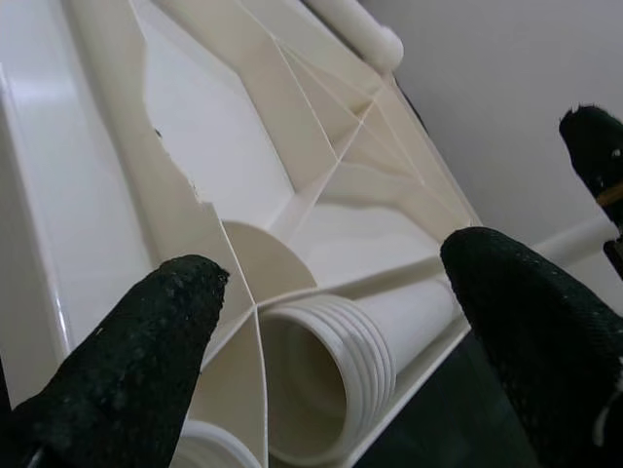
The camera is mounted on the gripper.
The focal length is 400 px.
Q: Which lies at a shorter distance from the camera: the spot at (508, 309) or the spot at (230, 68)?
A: the spot at (508, 309)
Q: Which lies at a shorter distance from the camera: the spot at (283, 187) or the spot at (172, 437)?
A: the spot at (172, 437)
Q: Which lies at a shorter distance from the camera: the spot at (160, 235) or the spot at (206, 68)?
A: the spot at (160, 235)
